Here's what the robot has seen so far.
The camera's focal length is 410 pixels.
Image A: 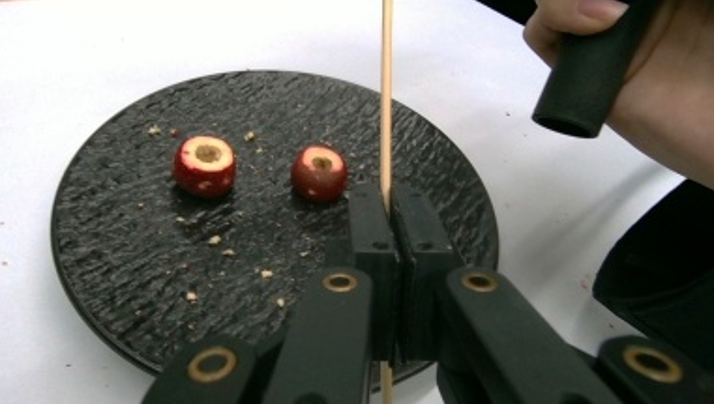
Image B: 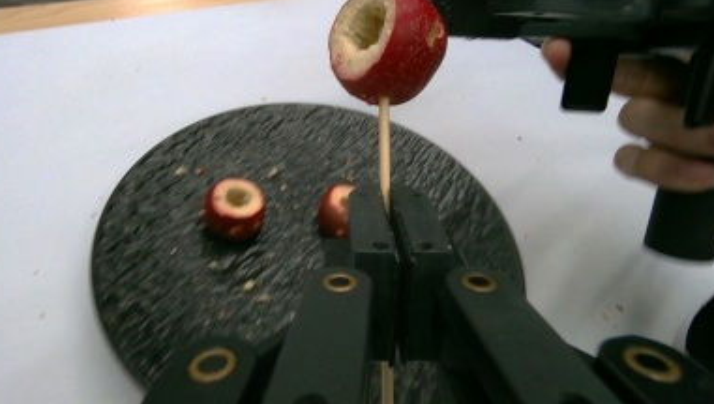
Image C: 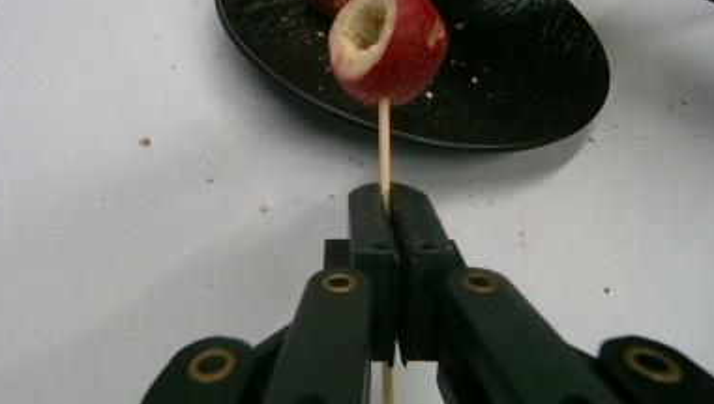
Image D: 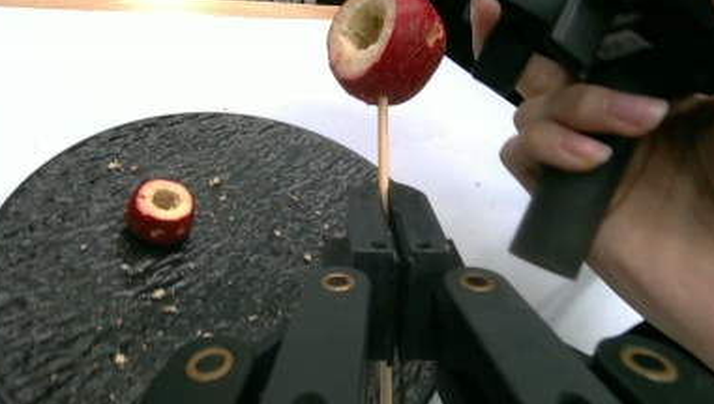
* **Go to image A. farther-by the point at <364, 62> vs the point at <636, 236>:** 0.159 m
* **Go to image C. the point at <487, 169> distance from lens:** 0.186 m
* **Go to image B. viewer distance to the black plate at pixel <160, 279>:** 0.175 m
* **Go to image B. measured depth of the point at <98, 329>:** 0.170 m
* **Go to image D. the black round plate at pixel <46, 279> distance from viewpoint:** 0.153 m
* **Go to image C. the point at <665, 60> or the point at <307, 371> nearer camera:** The point at <307, 371>
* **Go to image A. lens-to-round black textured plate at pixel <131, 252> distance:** 0.165 m
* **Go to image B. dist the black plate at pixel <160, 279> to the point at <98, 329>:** 0.033 m
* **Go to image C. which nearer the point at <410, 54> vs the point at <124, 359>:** The point at <410, 54>
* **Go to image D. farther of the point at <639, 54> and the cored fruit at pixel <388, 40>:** The point at <639, 54>
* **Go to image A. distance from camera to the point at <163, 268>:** 0.166 m
